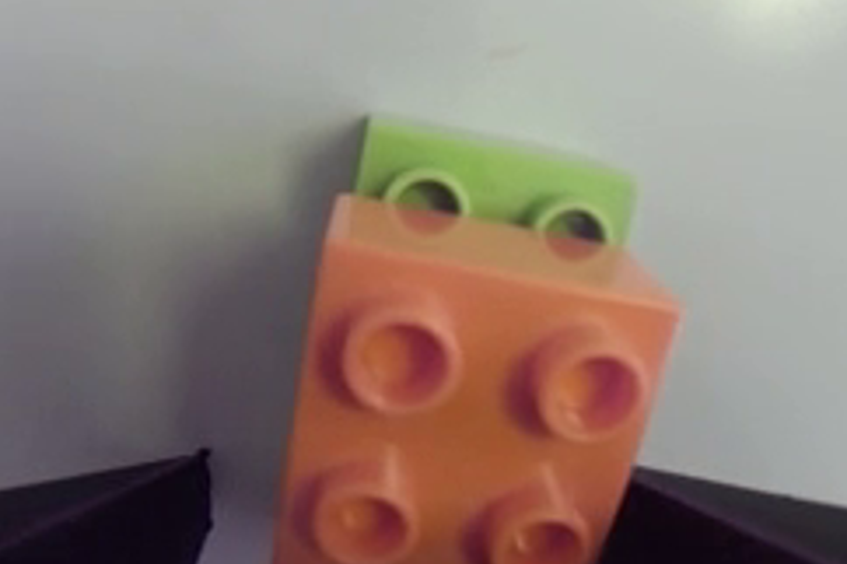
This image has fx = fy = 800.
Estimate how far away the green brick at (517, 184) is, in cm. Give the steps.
Physical span ≈ 3.8 cm
Edge pixels: (357, 154), (632, 207)
Span in the image = √((632 − 357)² + (207 − 154)²) = 280 px
Distance from the camera = focal length × physical span ÷ span in the image = 800 × 3.8 ÷ 280 = 10.9 cm
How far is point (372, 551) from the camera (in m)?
0.08
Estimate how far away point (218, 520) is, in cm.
11.7
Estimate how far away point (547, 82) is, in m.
0.10
